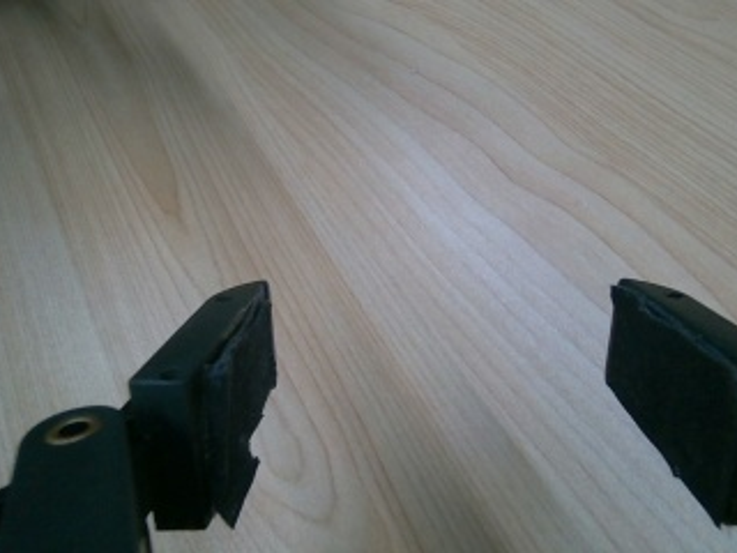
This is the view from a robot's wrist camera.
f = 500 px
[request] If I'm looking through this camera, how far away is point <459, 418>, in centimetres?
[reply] I'd say 13.7 centimetres.
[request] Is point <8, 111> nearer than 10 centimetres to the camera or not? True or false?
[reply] False.
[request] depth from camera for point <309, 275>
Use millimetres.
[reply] 166 millimetres, roughly.
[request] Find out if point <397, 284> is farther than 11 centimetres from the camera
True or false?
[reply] True.
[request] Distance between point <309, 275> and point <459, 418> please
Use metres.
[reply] 0.066 metres
